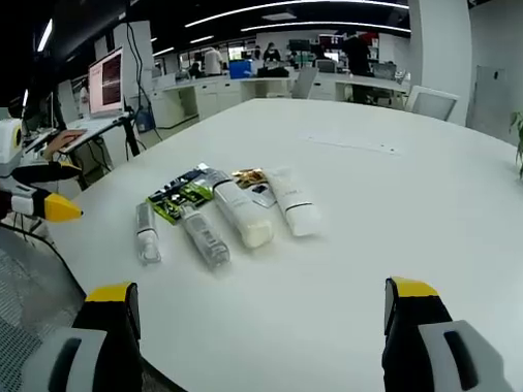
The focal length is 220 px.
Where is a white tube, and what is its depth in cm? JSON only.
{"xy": [301, 214], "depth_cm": 28.6}
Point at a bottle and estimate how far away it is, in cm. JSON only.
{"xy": [147, 236], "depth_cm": 27.0}
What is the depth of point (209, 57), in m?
3.955
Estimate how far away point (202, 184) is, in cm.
42.1
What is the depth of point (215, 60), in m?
3.973
